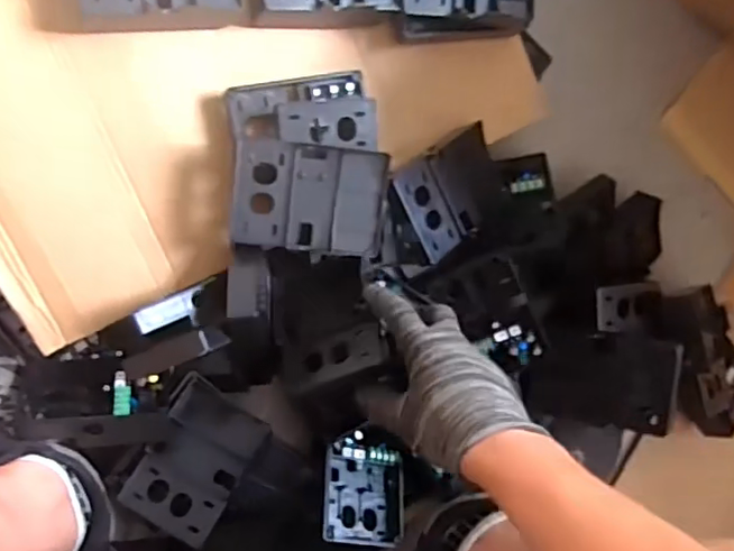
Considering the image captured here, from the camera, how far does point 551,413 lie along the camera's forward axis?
27.37 inches

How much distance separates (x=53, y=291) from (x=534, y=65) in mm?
511

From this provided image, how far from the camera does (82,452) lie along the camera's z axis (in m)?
0.55

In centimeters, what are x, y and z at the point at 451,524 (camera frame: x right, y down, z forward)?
(7.9, 23.6, 62.0)

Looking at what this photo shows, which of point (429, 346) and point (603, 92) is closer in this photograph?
point (429, 346)

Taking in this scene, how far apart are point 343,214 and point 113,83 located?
21.5 centimetres

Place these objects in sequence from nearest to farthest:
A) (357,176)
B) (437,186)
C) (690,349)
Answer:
(357,176) < (437,186) < (690,349)

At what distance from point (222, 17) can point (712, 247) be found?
0.58 meters

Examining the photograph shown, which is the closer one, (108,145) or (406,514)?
(108,145)

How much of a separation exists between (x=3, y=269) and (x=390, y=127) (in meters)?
0.37

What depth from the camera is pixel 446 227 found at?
0.61 m

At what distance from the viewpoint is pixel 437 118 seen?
65.4 cm

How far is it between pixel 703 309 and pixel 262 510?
0.48m

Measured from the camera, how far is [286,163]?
534 mm

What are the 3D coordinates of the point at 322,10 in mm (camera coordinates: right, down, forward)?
(-39, -216, 562)

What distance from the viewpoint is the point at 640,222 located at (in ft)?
2.39

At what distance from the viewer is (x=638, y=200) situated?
0.72m

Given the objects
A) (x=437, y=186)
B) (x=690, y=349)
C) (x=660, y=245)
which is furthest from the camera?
(x=660, y=245)

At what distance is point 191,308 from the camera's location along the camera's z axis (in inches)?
21.13

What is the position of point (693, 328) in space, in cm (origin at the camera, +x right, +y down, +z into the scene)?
(31.6, 5.4, 68.4)

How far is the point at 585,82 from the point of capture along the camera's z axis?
2.732 ft

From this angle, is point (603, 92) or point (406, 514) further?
point (603, 92)

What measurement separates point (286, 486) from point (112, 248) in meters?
0.28
